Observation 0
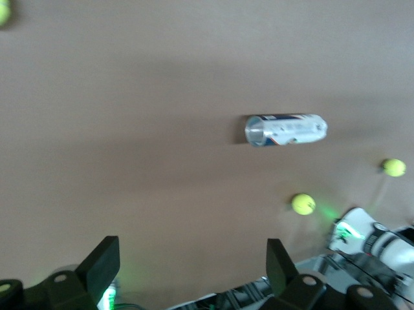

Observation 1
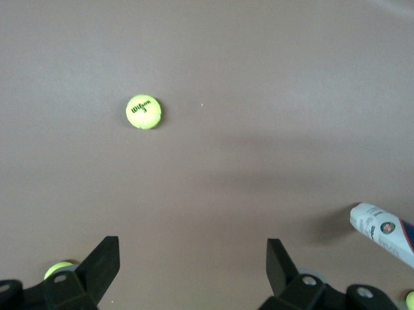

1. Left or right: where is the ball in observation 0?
Right.
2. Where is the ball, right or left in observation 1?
Left.
